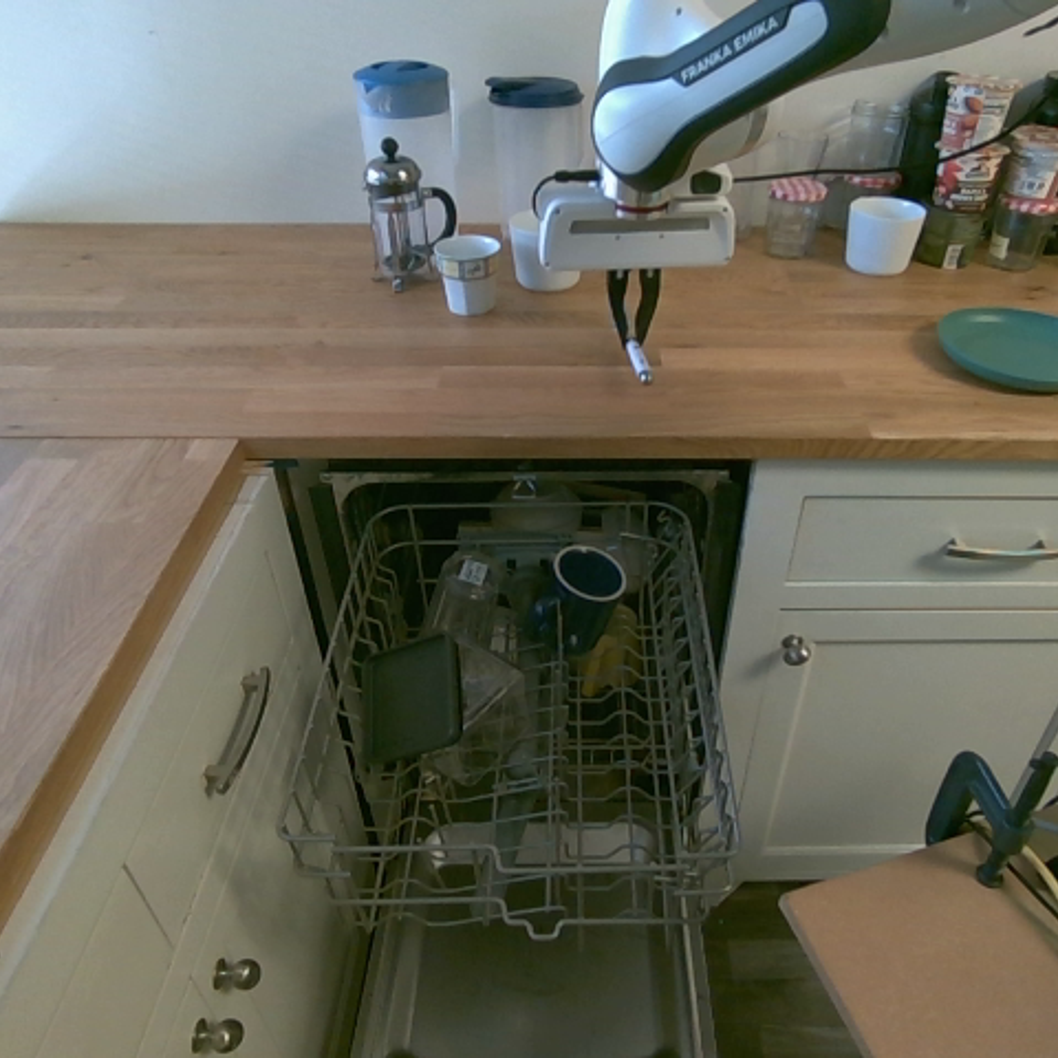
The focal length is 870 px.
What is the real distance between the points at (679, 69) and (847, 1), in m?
0.128
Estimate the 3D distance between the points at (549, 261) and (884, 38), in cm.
39.8
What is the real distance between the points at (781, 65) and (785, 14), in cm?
3.0
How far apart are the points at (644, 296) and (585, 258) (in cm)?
8.1
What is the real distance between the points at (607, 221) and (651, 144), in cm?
19.8
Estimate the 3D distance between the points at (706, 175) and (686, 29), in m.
0.134
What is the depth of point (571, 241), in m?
0.881
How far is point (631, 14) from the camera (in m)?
0.737
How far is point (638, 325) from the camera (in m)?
0.957
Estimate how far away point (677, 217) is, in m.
0.875
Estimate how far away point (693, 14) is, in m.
0.729
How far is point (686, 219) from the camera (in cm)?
87.7
